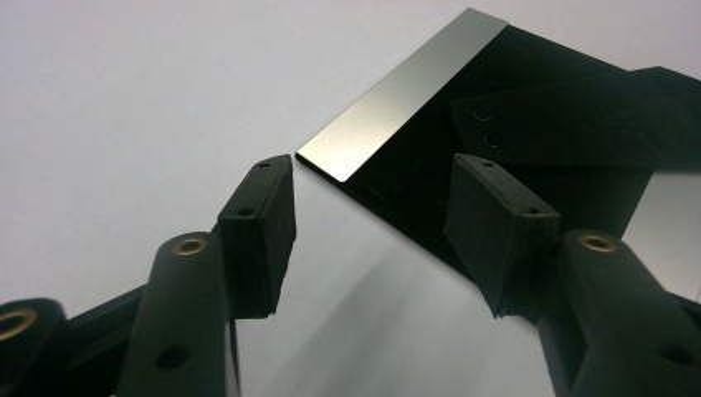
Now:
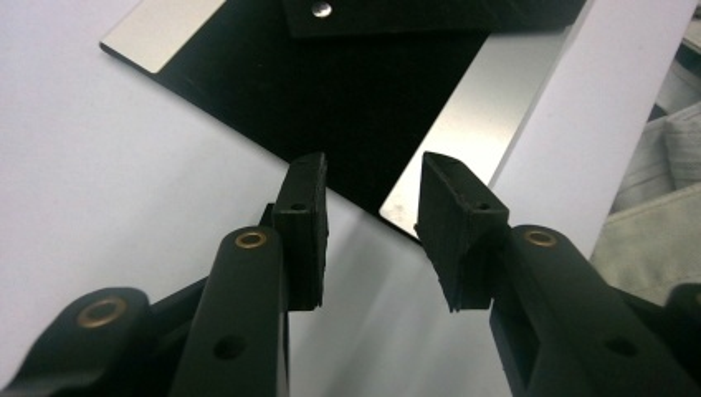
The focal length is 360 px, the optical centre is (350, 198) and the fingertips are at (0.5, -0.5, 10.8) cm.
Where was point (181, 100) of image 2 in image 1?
[364, 208]
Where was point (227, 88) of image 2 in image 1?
[407, 201]
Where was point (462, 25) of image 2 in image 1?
[627, 162]
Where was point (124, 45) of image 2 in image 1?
[316, 156]
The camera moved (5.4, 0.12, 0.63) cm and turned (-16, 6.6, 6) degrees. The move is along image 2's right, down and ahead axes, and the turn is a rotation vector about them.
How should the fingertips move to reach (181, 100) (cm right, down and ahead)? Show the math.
Same point in image 1: (364, 208)
Lens distortion: small
Corrected for the turn = (364, 208) rotated by (16, -6.6, -6) degrees = (318, 106)
Disparity in x = 318 - 181 = 137 px
Pixels from centre = 318 - 350 = -32 px
Depth = (focal length * move right - pixels from centre * move ahead) / disparity = (360 * 5.4 - (-32) * 0.63) / 137 = (1944 - (-20.16)) / 137 = 1964.16 / 137 = 14.3 cm
Right of the camera = (x - centre x) * depth / focal length = (181 - 350) * 14.3 / 360 = -6.7 cm
Down from the camera = (y - centre y) * depth / focal length = (100 - 198) * 14.3 / 360 = -3.9 cm
Offset = (right, down, depth) - fingertips = (-6.7, -3.9, 14.3) - (0.5, -0.5, 10.8) = (-7.2, -3.4, 3.5) cm
Is that point where the fingertips would close? no
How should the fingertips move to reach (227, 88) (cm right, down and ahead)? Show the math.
Same point in image 1: (407, 201)
Lens distortion: small
Corrected for the turn = (407, 201) rotated by (16, -6.6, -6) degrees = (361, 95)
Disparity in x = 361 - 227 = 134 px
Pixels from centre = 361 - 350 = 11 px
Depth = (focal length * move right - pixels from centre * move ahead) / disparity = (360 * 5.4 - 11 * 0.63) / 134 = (1944 - 6.93) / 134 = 1937.07 / 134 = 14.5 cm
Right of the camera = (x - centre x) * depth / focal length = (227 - 350) * 14.5 / 360 = -5.0 cm
Down from the camera = (y - centre y) * depth / focal length = (88 - 198) * 14.5 / 360 = -4.4 cm
Offset = (right, down, depth) - fingertips = (-5.0, -4.4, 14.5) - (0.5, -0.5, 10.8) = (-5.5, -3.9, 3.7) cm
Is that point where the fingertips would close? no
